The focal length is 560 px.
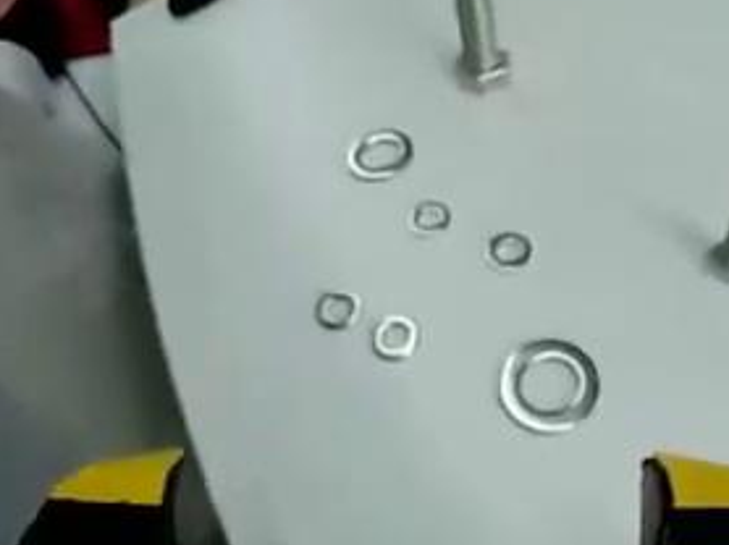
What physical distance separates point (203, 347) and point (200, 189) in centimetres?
10.3

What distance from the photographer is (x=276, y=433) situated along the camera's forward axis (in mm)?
199

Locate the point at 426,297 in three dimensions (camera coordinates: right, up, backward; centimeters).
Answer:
(2.4, -1.0, -21.8)

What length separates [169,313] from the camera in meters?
0.247

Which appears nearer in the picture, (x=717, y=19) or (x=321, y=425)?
(x=321, y=425)

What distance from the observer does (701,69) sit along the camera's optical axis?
0.256 metres

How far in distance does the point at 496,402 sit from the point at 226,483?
0.333ft

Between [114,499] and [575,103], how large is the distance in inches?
10.46

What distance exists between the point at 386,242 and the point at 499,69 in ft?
0.403

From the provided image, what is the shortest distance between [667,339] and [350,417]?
0.117 metres

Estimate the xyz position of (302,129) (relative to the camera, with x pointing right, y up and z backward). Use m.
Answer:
(-0.035, 0.080, -0.305)

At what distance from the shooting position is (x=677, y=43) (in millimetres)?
274

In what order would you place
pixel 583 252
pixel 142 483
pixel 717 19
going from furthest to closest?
pixel 717 19
pixel 583 252
pixel 142 483

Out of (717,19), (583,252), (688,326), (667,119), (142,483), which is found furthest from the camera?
(717,19)

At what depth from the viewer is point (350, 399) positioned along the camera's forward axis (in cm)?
20.0

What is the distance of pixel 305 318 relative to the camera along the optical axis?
22.7 cm

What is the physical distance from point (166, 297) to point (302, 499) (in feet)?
0.398

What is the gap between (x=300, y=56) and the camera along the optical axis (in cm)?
35.8

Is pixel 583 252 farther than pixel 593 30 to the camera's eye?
No

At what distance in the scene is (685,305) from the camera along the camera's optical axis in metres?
0.183

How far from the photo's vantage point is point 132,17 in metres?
0.518

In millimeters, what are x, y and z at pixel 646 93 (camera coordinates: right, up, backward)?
(148, 92, -255)

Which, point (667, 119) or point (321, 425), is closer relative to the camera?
point (321, 425)
